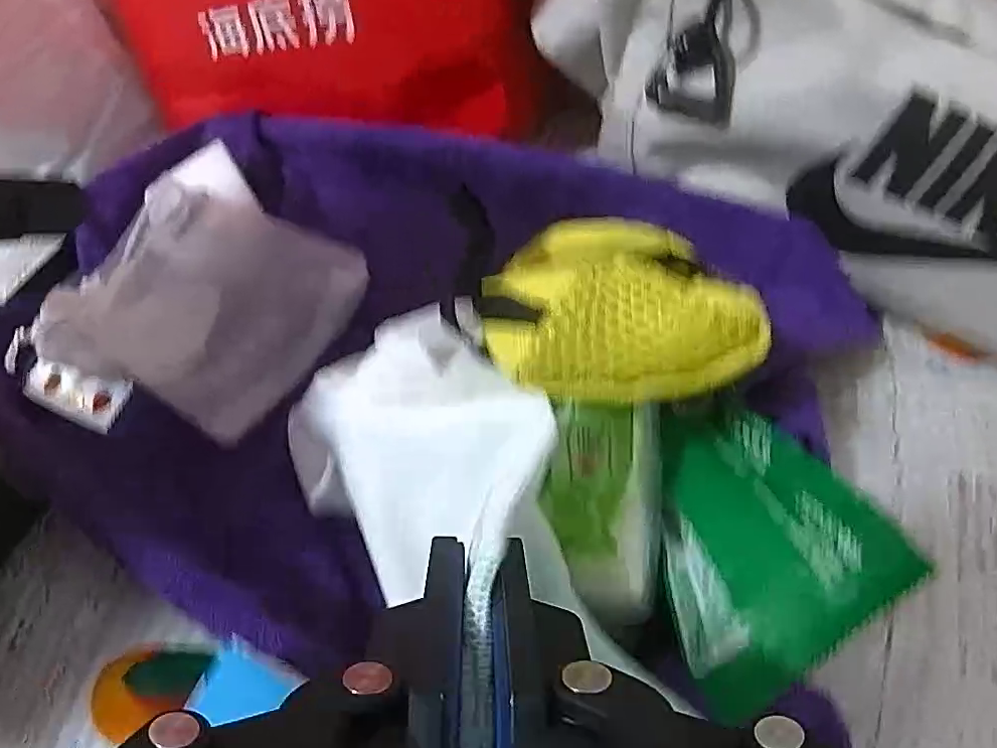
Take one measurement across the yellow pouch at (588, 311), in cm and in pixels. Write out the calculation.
Actual span ~ 6.5 cm
Endpoints: (481, 311), (765, 311)
Apparent span = 765 - 481 = 284 px
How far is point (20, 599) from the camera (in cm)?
18.0
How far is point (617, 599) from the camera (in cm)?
13.2
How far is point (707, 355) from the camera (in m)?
0.124
